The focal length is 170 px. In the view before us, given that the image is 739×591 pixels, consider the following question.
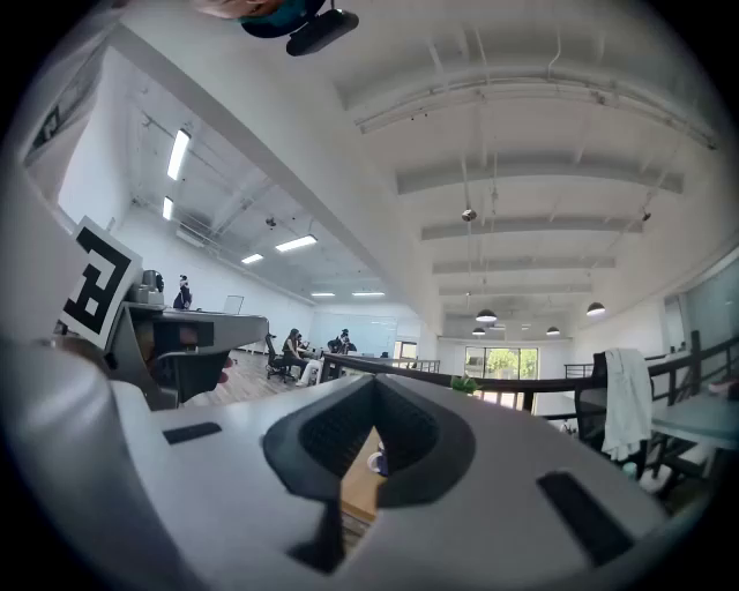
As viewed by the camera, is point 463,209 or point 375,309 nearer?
point 463,209

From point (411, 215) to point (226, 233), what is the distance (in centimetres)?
573.2

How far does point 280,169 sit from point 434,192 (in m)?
2.337

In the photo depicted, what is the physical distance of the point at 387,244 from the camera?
232.2 cm

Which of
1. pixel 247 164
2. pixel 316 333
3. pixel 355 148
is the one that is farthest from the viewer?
pixel 316 333

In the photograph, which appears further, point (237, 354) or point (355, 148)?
point (237, 354)

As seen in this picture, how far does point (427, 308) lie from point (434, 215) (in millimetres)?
2388

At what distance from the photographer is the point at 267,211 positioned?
3.598 m

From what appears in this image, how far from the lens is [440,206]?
290.3 cm

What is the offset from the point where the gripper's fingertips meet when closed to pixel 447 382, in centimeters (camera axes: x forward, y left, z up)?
(86.8, -48.3, -51.9)

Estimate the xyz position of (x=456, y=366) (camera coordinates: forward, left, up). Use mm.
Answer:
(5842, -3167, -2788)

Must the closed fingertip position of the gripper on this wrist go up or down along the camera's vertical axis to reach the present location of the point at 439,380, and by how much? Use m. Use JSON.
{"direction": "down", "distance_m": 0.513}

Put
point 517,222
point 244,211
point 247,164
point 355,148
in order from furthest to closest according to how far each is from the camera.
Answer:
point 244,211 > point 517,222 > point 247,164 > point 355,148

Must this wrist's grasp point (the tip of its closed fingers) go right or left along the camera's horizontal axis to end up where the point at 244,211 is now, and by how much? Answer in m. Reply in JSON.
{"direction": "left", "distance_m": 3.010}

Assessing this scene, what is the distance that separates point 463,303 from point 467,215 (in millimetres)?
4981

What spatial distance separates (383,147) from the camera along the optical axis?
1.995 metres

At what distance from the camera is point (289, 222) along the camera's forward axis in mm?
3936

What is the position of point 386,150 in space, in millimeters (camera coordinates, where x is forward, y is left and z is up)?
(2039, -203, 1971)

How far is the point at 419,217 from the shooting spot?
332.2cm

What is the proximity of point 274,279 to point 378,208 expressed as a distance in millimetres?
5344

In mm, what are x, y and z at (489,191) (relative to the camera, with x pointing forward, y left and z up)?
(2291, -1907, 1642)

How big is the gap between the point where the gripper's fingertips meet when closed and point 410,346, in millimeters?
6257

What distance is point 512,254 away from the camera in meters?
3.597

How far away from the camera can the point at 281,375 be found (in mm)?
3985

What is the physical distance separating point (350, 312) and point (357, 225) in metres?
5.103

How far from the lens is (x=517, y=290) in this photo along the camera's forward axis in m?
4.558

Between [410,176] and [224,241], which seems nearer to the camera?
[410,176]
